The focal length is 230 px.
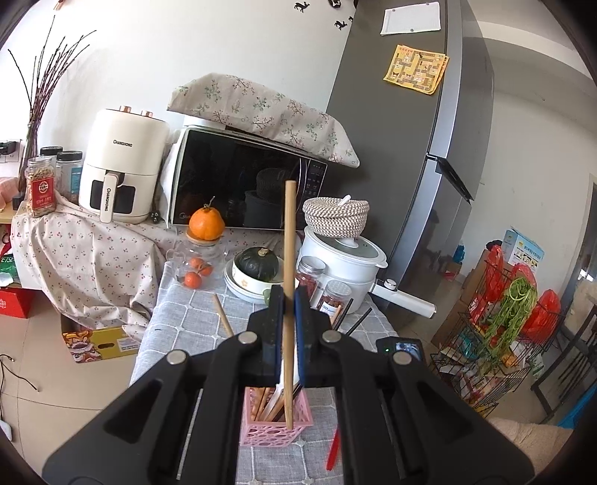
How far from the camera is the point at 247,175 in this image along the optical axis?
596mm

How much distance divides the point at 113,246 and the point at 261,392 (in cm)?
48.5

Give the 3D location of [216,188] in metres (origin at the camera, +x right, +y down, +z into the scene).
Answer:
(-0.183, -0.120, 0.561)

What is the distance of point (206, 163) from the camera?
0.515 m

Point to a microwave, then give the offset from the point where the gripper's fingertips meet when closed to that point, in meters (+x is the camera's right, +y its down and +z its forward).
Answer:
(243, 183), offset (-0.121, -0.173, 0.468)

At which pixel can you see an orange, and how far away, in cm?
(206, 224), 47.3 cm

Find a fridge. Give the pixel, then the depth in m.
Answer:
[418,168], 0.640 m

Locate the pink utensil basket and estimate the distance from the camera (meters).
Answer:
[276, 429], 0.195 meters

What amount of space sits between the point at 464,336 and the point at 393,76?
957mm

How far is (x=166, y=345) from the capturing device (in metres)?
0.336

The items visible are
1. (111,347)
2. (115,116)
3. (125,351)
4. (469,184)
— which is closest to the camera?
(115,116)

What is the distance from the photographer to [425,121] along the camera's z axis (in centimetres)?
60.0

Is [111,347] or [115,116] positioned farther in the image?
[111,347]

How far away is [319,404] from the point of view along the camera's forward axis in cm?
31.5

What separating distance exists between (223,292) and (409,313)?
99.6 centimetres

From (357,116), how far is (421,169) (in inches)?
14.74

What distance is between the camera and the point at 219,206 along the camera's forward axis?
0.591 metres

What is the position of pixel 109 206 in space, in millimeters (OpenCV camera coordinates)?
(-415, -66, 412)

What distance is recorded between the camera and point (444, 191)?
0.639m

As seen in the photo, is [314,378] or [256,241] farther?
[256,241]

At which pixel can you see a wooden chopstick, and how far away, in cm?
[288, 239], 13.4 cm

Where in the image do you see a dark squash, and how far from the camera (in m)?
[258, 269], 0.536 m

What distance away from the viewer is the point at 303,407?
0.220m
